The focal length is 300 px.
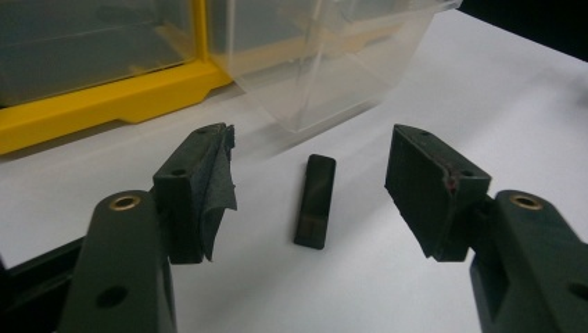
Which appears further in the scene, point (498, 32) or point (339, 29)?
point (498, 32)

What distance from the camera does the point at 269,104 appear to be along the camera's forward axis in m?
0.183

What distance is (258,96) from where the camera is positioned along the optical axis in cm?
18.8

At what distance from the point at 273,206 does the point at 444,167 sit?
107 mm

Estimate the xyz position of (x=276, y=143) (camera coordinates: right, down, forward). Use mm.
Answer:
(-12, -16, 208)

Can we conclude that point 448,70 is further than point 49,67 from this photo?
Yes

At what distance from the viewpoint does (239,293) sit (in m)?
0.137

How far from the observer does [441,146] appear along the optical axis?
9.5cm

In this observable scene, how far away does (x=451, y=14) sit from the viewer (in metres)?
0.468

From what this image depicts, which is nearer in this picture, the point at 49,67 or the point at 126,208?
the point at 126,208

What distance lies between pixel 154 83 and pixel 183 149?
122 mm

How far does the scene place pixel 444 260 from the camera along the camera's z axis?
8.5cm

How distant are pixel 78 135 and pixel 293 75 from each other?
0.139m

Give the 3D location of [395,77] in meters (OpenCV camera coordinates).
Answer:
(0.077, -0.068, 0.226)

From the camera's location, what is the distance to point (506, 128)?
0.880 ft

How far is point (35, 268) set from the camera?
62 mm

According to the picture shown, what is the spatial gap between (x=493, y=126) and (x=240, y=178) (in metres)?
0.230
